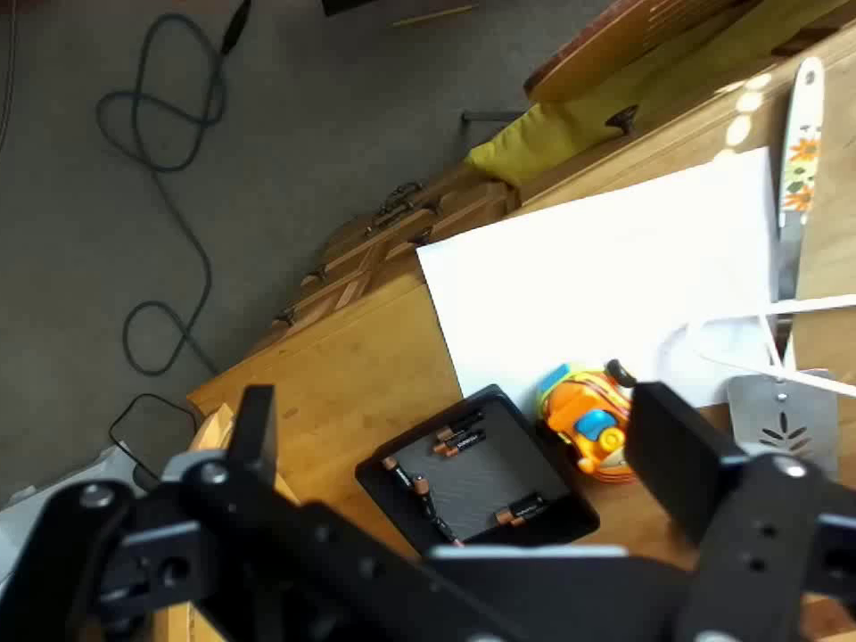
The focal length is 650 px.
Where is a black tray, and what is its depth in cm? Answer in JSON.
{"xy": [513, 466], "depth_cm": 65.5}
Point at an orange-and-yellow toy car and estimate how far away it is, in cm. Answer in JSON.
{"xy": [580, 398], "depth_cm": 55.7}
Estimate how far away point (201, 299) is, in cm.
159.1
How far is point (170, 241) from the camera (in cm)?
154.6
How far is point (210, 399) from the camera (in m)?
0.715
